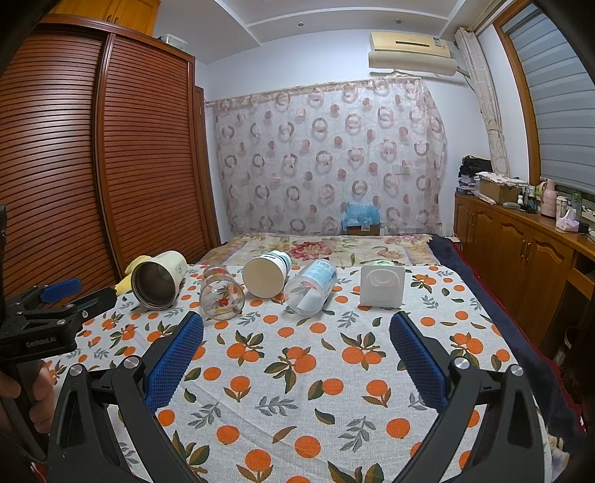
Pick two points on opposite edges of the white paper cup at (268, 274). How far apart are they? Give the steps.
Actual size ~ 6.9 cm
Edge pixels: (261, 255), (276, 295)
Size in pixels = sqrt((276 - 261)**2 + (295 - 255)**2) = 43 px
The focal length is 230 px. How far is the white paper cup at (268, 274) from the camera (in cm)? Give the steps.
Distance from the camera = focal length * actual size / size in pixels = 230 * 6.9 / 43 = 36.9 cm
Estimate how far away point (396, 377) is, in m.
0.189
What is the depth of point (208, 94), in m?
2.052
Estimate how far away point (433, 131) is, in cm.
166.3
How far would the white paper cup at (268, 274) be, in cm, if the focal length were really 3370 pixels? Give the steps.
Distance from the camera = focal length * actual size / size in pixels = 3370 * 6.9 / 43 = 540.8 cm
